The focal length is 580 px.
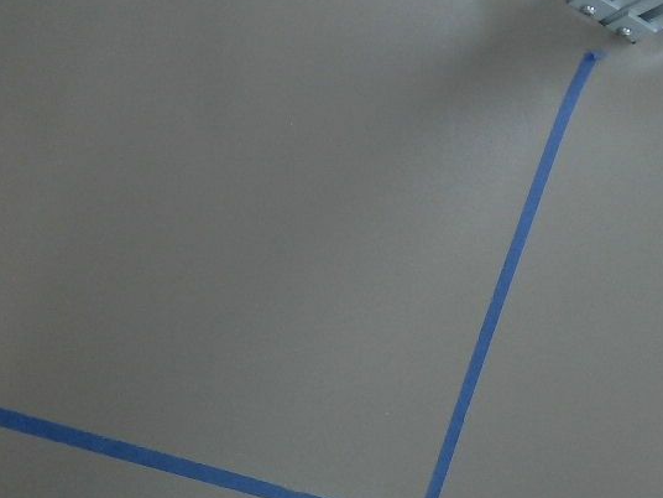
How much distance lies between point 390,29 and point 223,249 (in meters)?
0.175

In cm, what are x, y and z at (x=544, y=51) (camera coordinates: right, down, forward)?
(14.7, -13.6, 39.9)

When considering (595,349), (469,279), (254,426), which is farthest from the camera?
(595,349)

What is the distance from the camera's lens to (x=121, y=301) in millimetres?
330

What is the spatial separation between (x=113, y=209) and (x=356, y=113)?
0.158 metres

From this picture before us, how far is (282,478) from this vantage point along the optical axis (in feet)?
1.163

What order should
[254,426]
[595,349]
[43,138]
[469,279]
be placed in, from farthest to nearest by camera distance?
[595,349]
[469,279]
[254,426]
[43,138]

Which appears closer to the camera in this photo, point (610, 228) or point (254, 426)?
point (254, 426)

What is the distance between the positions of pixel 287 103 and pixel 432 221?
0.119 m

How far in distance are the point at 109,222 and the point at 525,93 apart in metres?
0.282

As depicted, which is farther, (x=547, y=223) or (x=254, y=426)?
(x=547, y=223)

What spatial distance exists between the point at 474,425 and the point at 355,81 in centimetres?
24.1

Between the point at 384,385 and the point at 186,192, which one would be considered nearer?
the point at 186,192

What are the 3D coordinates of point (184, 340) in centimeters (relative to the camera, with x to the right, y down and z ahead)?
(-8.7, 5.4, 33.9)

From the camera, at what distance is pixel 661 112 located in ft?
1.393

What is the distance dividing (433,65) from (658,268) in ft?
0.746

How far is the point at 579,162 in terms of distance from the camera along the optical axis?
0.408 meters

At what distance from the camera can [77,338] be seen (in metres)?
0.324

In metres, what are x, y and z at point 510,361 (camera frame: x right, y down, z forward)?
(0.124, 0.078, 0.395)

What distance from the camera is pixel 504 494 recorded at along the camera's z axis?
395 millimetres

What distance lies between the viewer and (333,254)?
0.363m

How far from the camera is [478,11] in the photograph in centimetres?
38.6

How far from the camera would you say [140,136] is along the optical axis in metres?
0.332
